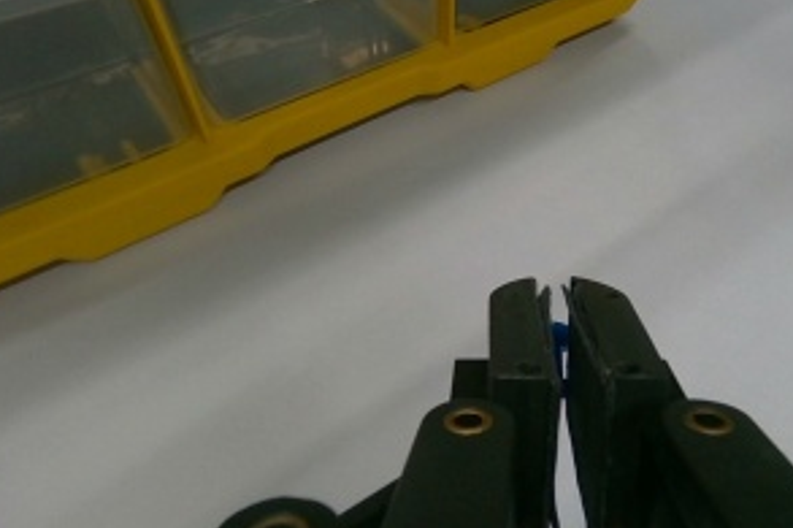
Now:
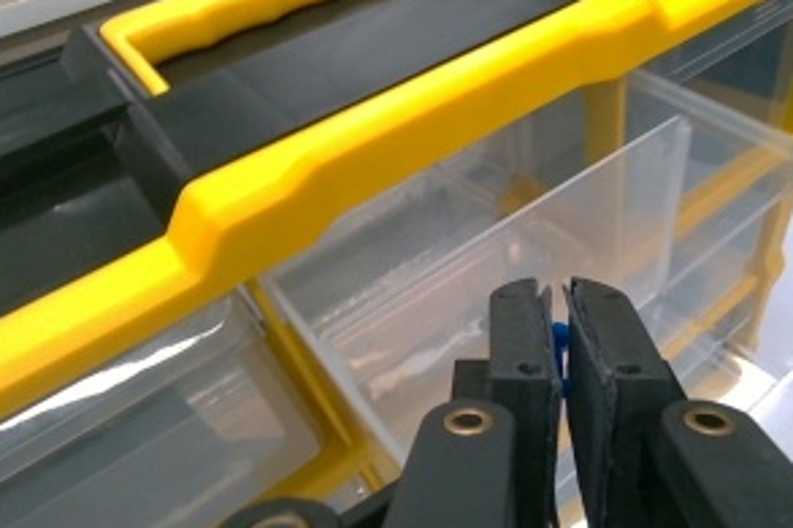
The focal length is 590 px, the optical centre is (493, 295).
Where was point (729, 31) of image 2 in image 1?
out of view
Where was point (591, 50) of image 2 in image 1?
out of view
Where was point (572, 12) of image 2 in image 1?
out of view
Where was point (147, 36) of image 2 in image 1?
out of view
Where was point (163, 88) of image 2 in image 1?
out of view
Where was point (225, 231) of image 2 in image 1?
out of view
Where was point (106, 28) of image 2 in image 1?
out of view
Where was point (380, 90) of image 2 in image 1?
out of view
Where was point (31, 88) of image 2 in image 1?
out of view
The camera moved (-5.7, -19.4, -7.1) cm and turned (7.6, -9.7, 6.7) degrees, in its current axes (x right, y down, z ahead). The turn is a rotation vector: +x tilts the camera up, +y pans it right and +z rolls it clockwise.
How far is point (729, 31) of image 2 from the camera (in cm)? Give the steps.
Match in image 1: out of view, so can't triangulate
Estimated depth ~ 18.6 cm
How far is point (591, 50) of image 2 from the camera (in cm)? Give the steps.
Match in image 1: out of view, so can't triangulate
Estimated depth ~ 15.4 cm
